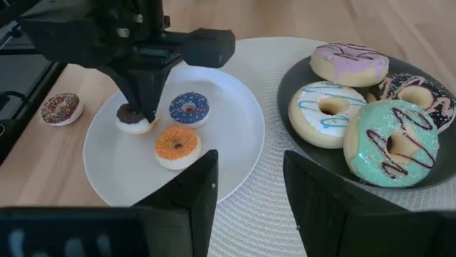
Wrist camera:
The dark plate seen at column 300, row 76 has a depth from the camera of 28.4 cm.
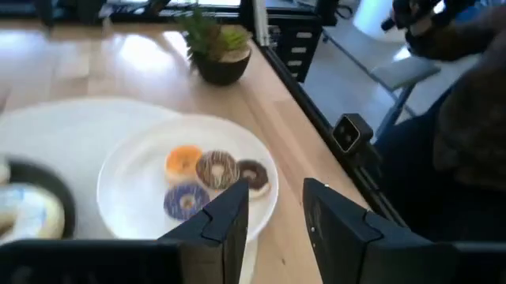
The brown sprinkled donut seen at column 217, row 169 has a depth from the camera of 29.1 cm.
